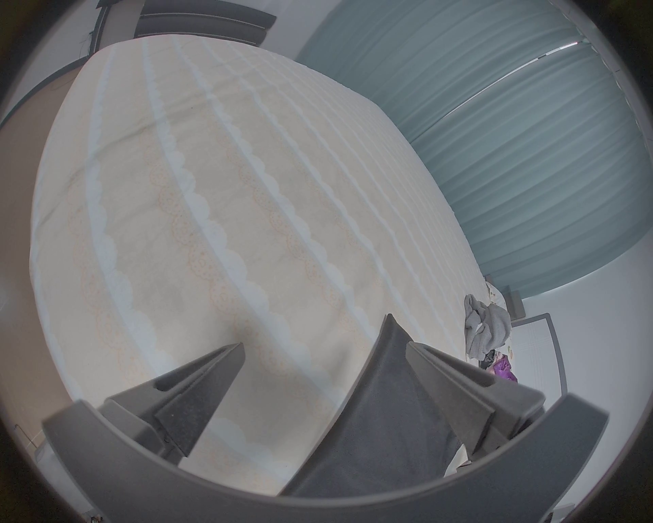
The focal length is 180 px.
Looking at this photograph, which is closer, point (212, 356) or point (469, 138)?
point (212, 356)

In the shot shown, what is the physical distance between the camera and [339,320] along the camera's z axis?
0.526 ft

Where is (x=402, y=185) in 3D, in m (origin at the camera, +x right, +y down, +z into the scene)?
(0.206, -0.205, 0.427)

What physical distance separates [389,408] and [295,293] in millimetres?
148

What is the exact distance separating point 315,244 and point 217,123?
18.5 centimetres

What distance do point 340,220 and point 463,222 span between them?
150.8 cm

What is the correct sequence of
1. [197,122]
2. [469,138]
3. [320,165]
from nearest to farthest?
[197,122]
[320,165]
[469,138]

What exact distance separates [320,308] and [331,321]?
16 mm

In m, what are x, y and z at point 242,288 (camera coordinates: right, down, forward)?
(-0.060, 0.020, 0.120)

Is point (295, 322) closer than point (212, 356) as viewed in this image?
No

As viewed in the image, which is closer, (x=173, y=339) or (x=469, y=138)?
(x=173, y=339)

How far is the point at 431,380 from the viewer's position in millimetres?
65

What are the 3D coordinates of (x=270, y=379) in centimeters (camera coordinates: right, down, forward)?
(-3.9, 8.2, 10.7)

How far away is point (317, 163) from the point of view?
23.0 centimetres

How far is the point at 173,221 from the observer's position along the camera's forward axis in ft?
0.335

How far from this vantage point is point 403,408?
5.71 inches

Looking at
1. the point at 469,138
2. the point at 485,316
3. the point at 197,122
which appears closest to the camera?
the point at 197,122

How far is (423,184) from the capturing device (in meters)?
0.632

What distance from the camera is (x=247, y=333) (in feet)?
0.363

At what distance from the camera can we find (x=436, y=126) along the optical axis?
98.7cm

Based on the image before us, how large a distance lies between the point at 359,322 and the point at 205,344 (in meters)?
0.138

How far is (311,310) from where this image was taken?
0.484 feet

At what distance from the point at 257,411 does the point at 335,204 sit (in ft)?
0.728
